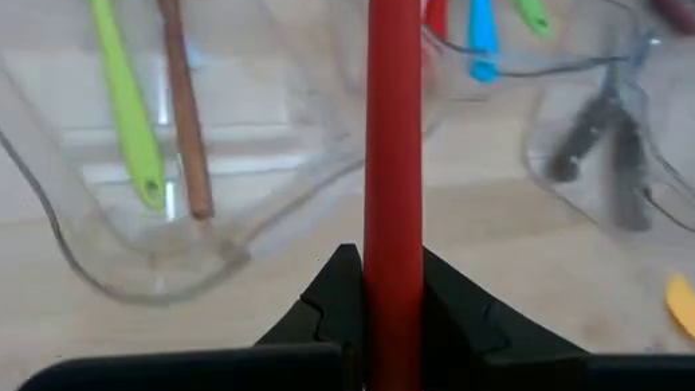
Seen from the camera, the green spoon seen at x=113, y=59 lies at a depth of 23.0 cm.
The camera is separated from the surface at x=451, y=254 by 31.8 cm.
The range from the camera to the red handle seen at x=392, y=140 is 7.7 cm.
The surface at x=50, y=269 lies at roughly 22.2 cm from the camera.
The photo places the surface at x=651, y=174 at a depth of 41.4 cm.
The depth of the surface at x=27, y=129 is 22.3 cm.
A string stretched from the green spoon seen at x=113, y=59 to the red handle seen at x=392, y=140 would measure 21.3 cm.
